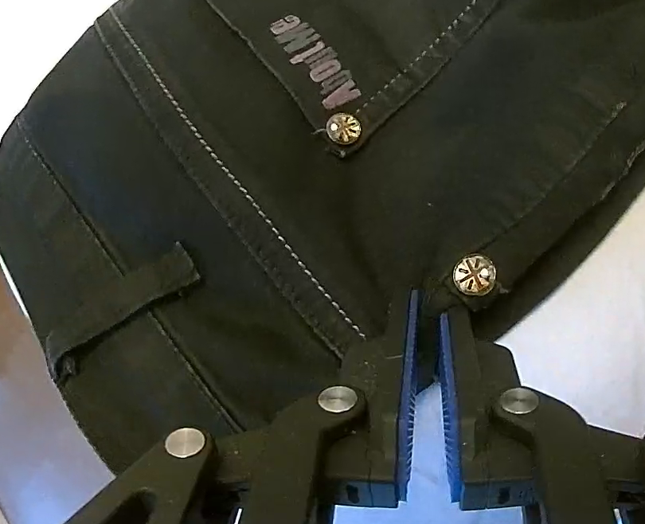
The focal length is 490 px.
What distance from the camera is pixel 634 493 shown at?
6.1 cm

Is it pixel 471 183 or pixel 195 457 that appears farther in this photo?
pixel 471 183

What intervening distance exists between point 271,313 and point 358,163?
2.06 inches

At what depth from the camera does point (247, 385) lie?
0.448 ft

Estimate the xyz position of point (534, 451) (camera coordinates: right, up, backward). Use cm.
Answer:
(3.1, -3.1, -6.8)

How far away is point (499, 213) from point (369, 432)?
84mm

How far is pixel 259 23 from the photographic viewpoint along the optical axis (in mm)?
158

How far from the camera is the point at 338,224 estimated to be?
144mm

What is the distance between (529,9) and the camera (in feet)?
0.469

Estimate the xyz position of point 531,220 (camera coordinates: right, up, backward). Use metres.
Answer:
(0.061, 0.011, -0.134)

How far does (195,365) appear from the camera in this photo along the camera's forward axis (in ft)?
0.460

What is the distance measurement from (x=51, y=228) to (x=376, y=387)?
136 mm

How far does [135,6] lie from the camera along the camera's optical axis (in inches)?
6.74

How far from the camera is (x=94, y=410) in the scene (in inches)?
5.53

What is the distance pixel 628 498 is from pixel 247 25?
173 millimetres

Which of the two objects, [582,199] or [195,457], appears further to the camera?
[582,199]
